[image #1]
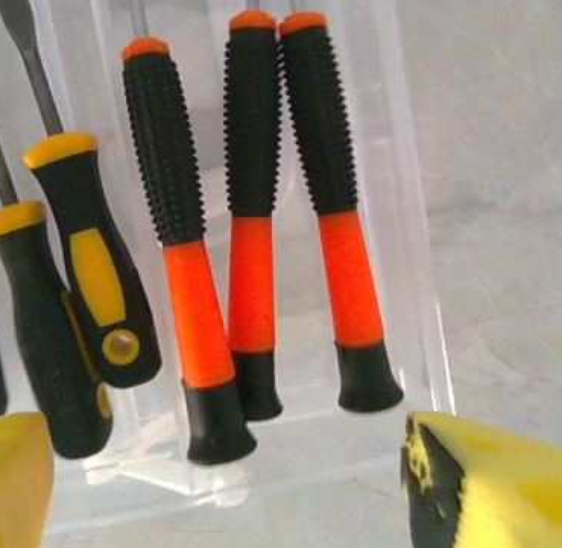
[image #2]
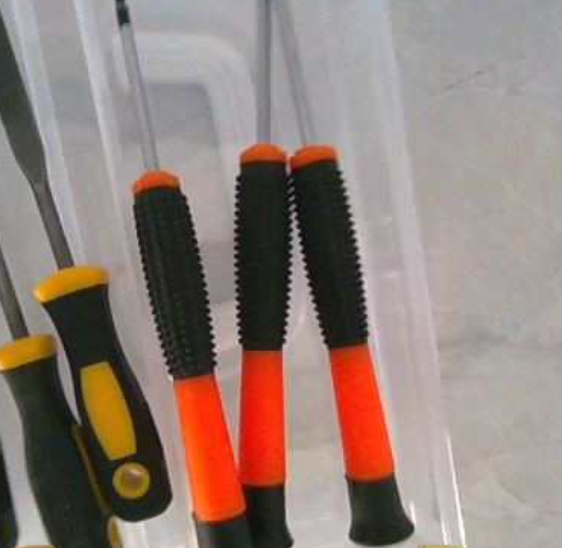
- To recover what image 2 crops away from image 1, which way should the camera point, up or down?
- down
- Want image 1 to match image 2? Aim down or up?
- up
